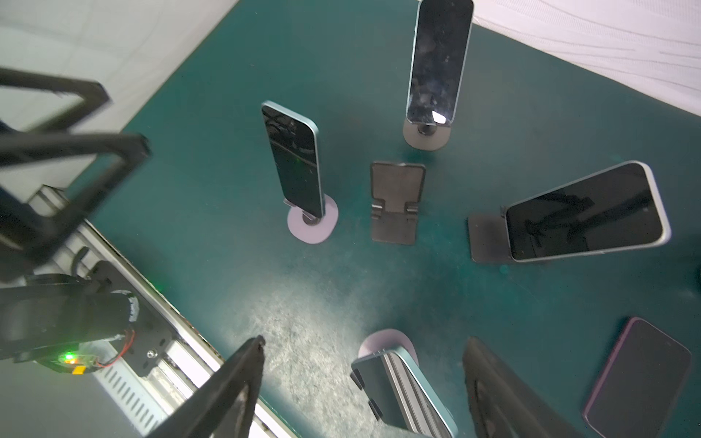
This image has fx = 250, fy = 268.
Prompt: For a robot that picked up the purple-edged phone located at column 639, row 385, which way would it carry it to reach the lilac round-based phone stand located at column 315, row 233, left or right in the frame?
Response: left

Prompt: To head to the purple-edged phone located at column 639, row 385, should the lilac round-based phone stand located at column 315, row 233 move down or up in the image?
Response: down

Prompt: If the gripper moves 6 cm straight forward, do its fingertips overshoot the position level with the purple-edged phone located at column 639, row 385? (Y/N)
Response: N

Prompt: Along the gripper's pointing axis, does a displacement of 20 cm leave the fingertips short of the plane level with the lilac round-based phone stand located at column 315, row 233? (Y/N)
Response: Y

